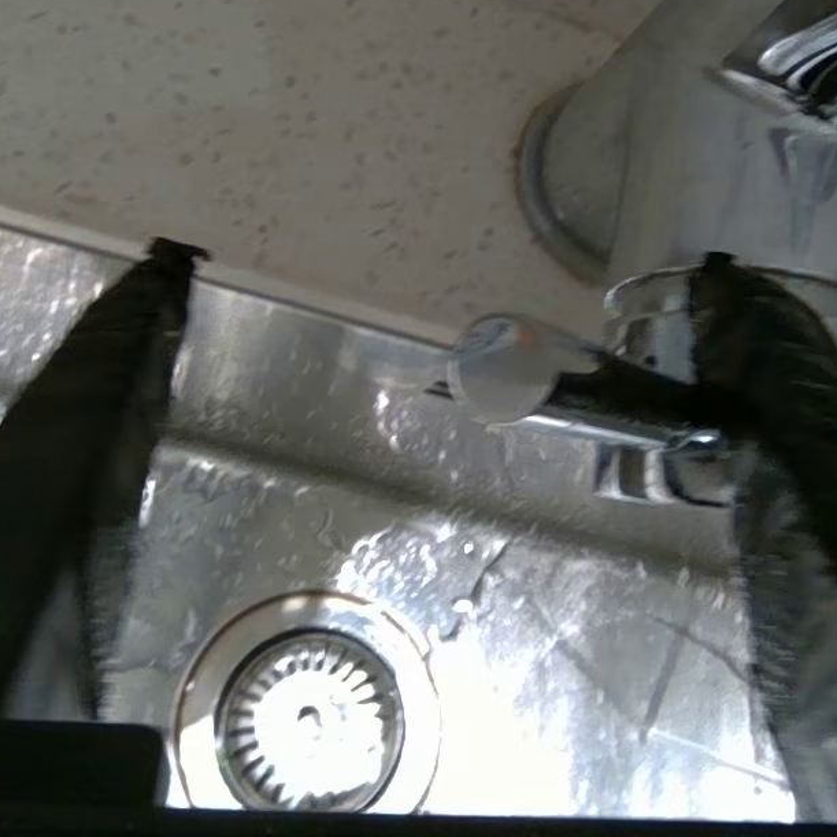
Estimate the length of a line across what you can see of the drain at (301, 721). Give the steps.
True size ~ 7.6 cm
Edges: (217, 721), (402, 721)
Size in the image = 402 - 217 = 185 px
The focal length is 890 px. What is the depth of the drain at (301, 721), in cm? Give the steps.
Depth = focal length * true size / size in the image = 890 * 7.6 / 185 = 36.6 cm
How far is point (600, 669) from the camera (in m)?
0.39
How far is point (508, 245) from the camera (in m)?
0.19
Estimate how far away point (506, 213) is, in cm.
19.3
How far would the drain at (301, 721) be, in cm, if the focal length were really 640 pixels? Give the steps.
Depth = focal length * true size / size in the image = 640 * 7.6 / 185 = 26.3 cm
